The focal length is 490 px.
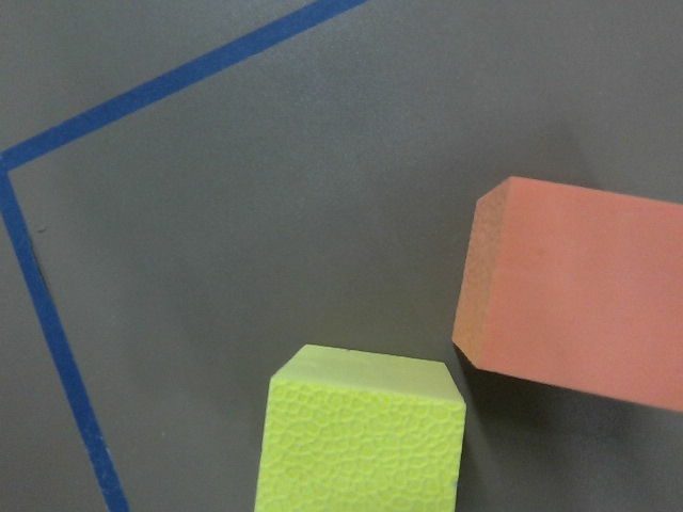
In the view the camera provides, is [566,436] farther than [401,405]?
Yes

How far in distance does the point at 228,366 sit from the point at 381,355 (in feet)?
0.225

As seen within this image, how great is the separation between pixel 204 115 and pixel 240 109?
0.056 feet

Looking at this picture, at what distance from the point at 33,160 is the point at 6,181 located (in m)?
0.017

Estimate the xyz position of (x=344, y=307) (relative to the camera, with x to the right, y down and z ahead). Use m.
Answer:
(0.001, 0.023, 0.216)

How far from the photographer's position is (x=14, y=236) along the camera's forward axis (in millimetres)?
231

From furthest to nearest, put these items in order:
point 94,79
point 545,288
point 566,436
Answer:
point 94,79 → point 566,436 → point 545,288

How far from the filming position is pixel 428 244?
213mm

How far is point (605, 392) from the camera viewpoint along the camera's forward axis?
0.147m

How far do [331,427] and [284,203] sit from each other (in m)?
0.104

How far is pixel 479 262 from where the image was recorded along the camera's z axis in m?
0.179

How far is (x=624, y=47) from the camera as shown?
0.681 ft

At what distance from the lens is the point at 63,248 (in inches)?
8.99

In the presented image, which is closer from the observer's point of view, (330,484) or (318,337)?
(330,484)

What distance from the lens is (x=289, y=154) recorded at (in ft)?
0.720

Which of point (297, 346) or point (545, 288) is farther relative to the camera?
point (297, 346)

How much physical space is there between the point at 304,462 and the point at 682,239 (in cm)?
13.2

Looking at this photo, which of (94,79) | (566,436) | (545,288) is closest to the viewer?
(545,288)

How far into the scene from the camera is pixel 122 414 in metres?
0.224

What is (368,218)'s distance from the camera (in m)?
0.216

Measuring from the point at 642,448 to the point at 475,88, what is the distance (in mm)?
167

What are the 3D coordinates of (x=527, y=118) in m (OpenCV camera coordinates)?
(0.080, -0.058, 0.210)

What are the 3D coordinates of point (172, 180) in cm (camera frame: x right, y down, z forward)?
(-7.7, -3.3, 22.4)
